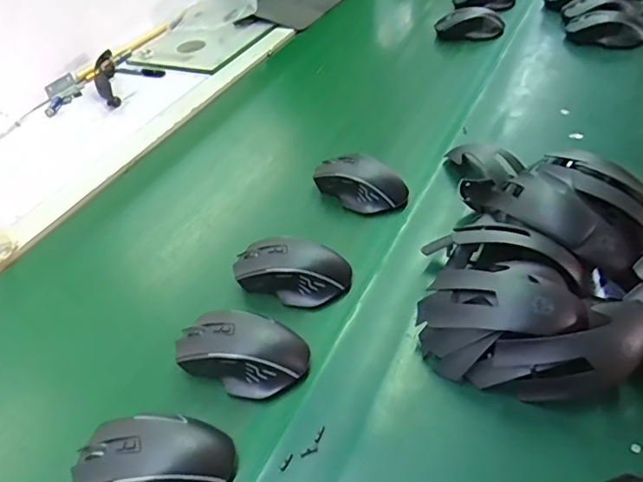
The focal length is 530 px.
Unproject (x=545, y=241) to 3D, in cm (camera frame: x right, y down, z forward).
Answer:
(19.1, 0.0, 44.8)

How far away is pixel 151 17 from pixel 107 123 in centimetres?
34.7

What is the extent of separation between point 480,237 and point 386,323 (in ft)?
0.374

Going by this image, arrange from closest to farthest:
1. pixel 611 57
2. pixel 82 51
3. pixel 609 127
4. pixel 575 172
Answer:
1. pixel 575 172
2. pixel 609 127
3. pixel 611 57
4. pixel 82 51

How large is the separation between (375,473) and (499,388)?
11.6cm

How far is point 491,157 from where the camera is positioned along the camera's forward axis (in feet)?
1.965

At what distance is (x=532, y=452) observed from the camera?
1.271ft

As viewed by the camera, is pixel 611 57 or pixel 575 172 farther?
pixel 611 57

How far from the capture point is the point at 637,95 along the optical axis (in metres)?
0.744

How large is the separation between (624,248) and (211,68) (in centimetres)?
71.5

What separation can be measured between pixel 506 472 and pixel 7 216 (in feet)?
2.084

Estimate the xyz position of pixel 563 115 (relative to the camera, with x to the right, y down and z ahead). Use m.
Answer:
(0.327, -0.169, 0.710)

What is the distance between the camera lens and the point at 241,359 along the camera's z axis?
1.412ft

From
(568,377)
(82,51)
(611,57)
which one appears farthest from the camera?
(82,51)

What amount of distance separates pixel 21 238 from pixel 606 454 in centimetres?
63.5

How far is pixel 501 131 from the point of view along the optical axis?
0.744 meters

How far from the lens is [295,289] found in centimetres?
51.0

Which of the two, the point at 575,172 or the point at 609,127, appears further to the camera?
the point at 609,127

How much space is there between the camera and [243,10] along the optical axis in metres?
1.039

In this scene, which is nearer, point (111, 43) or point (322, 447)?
point (322, 447)

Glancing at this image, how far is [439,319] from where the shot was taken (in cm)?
42.2

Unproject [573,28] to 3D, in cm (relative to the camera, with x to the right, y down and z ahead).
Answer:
(40.6, -34.3, 84.7)

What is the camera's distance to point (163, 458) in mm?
371
